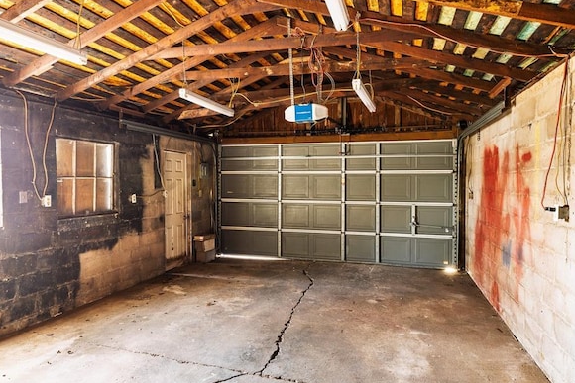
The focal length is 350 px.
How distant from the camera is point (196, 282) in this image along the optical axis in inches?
215

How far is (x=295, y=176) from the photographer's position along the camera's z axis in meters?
7.08

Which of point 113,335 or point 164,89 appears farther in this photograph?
point 164,89

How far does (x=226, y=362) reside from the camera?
3045 mm

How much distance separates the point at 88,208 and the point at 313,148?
4.07 metres

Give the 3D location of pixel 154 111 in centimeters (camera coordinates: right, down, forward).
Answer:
(-220, -133, 574)

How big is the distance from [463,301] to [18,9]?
5.54m

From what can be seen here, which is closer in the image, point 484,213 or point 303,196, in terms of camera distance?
point 484,213

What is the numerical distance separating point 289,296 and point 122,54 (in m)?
3.60

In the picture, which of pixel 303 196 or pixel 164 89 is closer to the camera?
pixel 164 89

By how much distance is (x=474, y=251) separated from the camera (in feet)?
18.2

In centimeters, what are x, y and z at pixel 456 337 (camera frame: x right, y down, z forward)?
(168, 146, 359)

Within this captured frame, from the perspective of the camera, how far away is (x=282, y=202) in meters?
7.17

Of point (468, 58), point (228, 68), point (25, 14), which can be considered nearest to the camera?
point (25, 14)

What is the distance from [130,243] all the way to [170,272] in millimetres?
1056

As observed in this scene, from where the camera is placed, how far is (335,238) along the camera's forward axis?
6.93 m

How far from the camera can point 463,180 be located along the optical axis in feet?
20.3

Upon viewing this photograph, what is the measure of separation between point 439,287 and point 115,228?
4.76m

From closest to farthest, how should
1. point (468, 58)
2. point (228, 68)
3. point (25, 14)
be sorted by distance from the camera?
point (25, 14)
point (468, 58)
point (228, 68)

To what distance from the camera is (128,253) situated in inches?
204

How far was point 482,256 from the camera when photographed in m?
5.01

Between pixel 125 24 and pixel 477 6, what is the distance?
294 centimetres

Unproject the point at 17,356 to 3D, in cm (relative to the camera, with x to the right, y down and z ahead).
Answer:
(-241, 147, 311)
